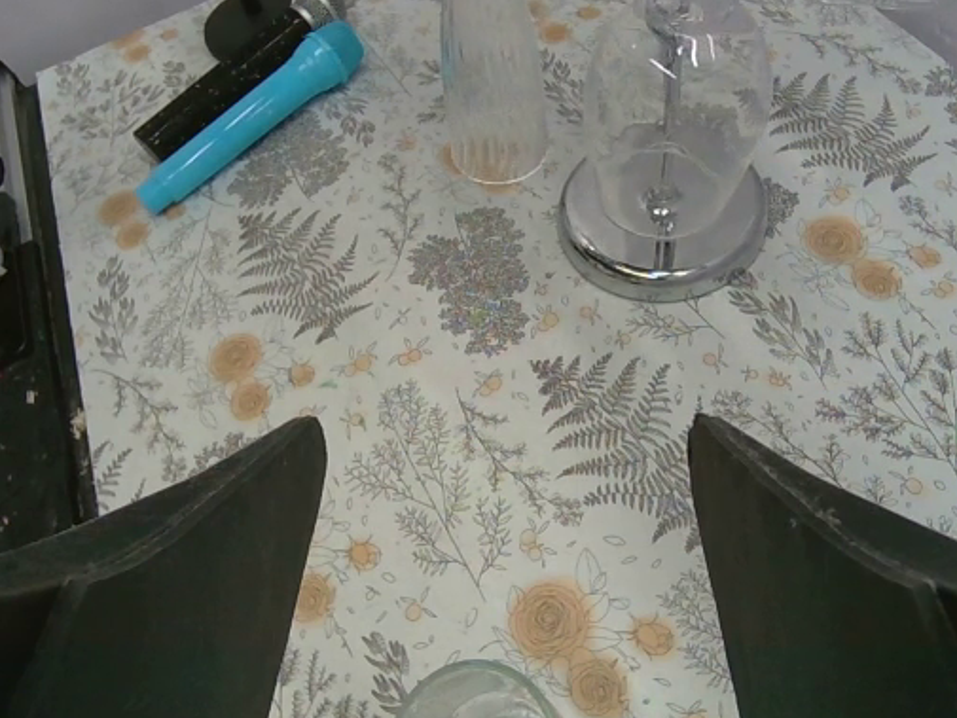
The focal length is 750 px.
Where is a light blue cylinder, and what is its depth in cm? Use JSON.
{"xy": [328, 55], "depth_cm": 64.1}
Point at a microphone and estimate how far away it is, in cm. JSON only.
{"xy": [315, 6], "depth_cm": 67.5}
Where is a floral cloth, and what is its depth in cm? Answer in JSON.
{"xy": [914, 340], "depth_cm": 45.9}
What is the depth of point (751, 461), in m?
0.12
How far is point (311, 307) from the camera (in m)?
0.55
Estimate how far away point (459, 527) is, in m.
0.44
